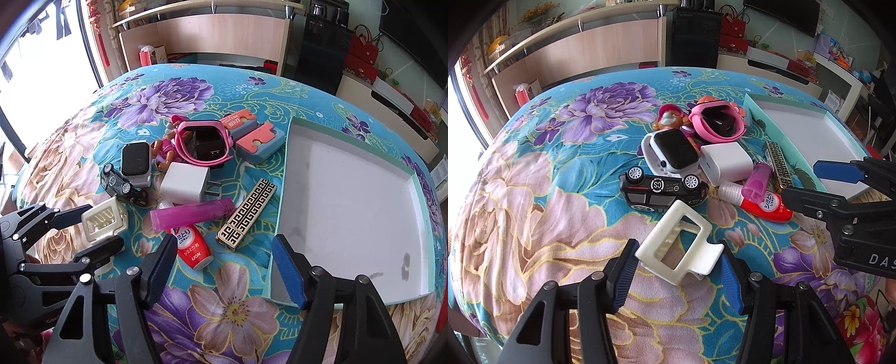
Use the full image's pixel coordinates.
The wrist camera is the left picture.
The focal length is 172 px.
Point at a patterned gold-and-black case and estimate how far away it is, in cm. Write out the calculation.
Location: (248, 214)
Edges: (237, 207), (255, 220)
Span in pixels = sqrt((255 - 237)^2 + (220 - 207)^2) = 22 px
True span: about 2.1 cm
Depth = focal length * true span / span in pixels = 172 * 2.1 / 22 = 16.4 cm
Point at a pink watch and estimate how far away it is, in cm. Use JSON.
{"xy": [206, 146], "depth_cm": 17.8}
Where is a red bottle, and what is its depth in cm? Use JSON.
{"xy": [193, 248], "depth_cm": 13.6}
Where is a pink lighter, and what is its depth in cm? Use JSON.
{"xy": [193, 214], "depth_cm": 14.8}
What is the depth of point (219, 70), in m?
0.37
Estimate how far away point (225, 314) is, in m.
0.12
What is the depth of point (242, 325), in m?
0.12
